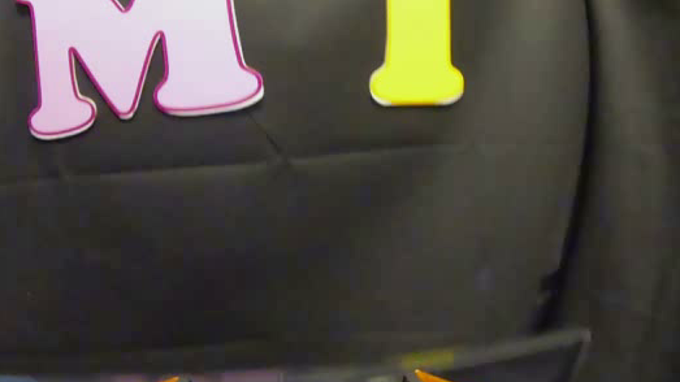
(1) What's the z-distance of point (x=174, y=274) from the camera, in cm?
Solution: 64.5cm.
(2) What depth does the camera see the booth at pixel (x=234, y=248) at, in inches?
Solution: 25.9in.
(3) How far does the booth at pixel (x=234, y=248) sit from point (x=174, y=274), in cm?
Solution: 11.4cm.
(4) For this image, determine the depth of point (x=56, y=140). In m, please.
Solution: 0.553m.
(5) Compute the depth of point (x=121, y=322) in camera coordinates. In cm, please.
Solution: 64.0cm.
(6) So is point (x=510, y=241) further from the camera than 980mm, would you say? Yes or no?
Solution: No.
